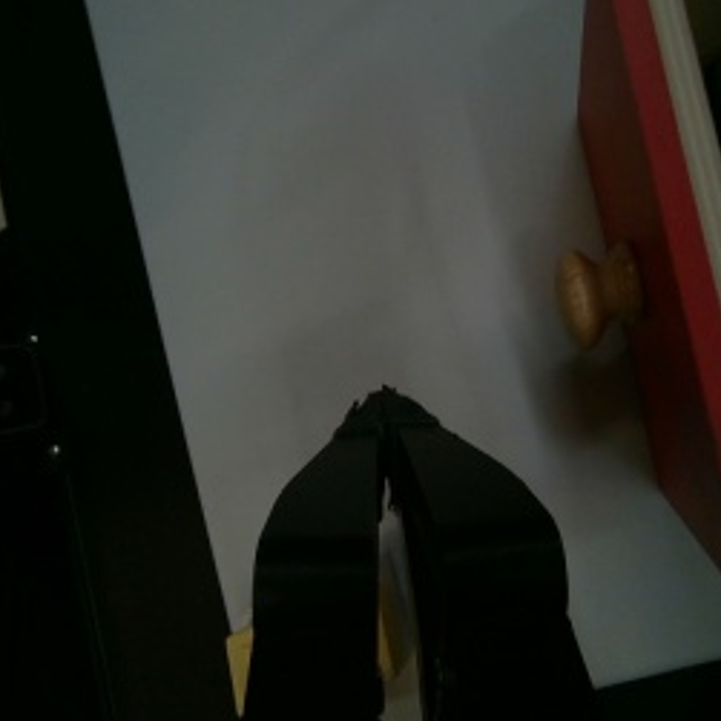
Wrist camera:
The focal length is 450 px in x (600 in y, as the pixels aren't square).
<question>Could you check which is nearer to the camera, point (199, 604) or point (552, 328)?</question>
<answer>point (552, 328)</answer>
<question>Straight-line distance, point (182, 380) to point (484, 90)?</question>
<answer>about 192 millimeters</answer>
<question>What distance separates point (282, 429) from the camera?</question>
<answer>about 231 millimeters</answer>
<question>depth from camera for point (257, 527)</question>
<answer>about 233 millimeters</answer>
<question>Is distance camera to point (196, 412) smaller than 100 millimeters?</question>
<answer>no</answer>
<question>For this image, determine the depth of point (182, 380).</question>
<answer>about 253 millimeters</answer>
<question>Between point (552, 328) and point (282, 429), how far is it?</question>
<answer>about 133 millimeters</answer>
